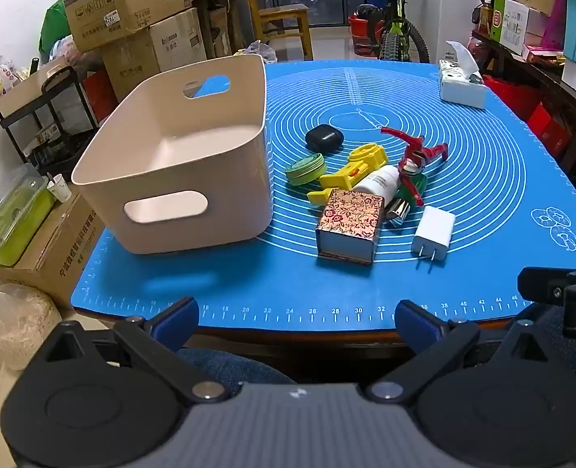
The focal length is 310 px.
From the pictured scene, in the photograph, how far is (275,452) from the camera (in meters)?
0.043

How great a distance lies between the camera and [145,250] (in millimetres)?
302

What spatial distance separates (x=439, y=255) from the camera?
10.43 inches

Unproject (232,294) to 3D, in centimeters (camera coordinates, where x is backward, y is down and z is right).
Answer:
(-27.6, 5.6, -5.2)

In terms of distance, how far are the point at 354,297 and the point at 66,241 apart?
2.855 feet

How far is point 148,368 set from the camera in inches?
2.70

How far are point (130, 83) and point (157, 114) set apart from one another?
665 mm

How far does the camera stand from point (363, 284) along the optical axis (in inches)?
10.47

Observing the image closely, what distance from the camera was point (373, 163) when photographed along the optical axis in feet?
1.090

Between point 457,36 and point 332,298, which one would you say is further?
point 457,36

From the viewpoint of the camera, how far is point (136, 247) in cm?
29.7

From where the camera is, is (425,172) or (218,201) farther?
(425,172)

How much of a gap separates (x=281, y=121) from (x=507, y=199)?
0.361 meters

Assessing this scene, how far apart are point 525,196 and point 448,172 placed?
115 millimetres

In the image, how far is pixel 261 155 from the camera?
249 millimetres

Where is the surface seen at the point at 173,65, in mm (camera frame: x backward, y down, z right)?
(-915, -594, -417)
